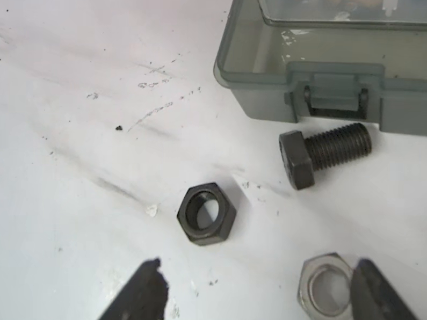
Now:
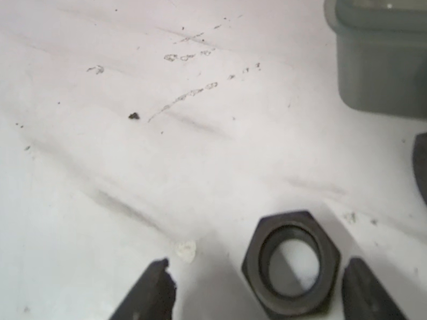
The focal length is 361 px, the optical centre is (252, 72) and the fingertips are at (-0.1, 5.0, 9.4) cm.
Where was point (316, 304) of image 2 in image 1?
[214, 231]
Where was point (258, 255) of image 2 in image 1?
[185, 209]
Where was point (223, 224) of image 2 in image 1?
[172, 193]
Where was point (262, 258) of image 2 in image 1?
[189, 210]
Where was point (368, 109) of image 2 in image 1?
[260, 118]
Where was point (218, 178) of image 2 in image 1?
[170, 166]
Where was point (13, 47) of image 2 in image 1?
[34, 81]
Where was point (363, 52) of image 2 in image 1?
[238, 92]
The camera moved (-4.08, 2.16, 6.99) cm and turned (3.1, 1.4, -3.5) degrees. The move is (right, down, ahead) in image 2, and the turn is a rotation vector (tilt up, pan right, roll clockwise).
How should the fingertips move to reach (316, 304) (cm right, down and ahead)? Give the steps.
In image 1: (214, 231)
Lens distortion: small
Without the rotation = (214, 231) rotated by (-3.1, -1.4, 3.5) degrees = (193, 252)
Shift in x = 193 - 316 = -123 px
Pixels from centre = 193 - 252 = -59 px
Depth = (focal length * move right - pixels from centre * move ahead) / shift = (361 * (-4.08) - (-59) * 6.99) / (-123) = (-1472.88 - (-412.41)) / (-123) = -1060.47 / (-123) = 8.6 cm
Right of the camera: about 1.5 cm
Down from the camera: about 5.2 cm
Offset = (right, down, depth) - fingertips = (1.5, 5.2, 8.6) - (-0.1, 5.0, 9.4) = (1.6, 0.2, -0.8) cm
Between the fingers? yes
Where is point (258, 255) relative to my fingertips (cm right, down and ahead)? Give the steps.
In image 1: (185, 209)
Lens distortion: small
Without the rotation = (185, 209) rotated by (-3.1, -1.4, 3.5) degrees = (165, 228)
Shift in x = 165 - 258 = -93 px
Pixels from centre = 165 - 252 = -87 px
Depth = (focal length * move right - pixels from centre * move ahead) / shift = (361 * (-4.08) - (-87) * 6.99) / (-93) = (-1472.88 - (-608.13)) / (-93) = -864.75 / (-93) = 9.3 cm
Right of the camera: about 0.1 cm
Down from the camera: about 4.4 cm
Offset = (right, down, depth) - fingertips = (0.1, 4.4, 9.3) - (-0.1, 5.0, 9.4) = (0.2, -0.6, -0.1) cm
Between the fingers? yes
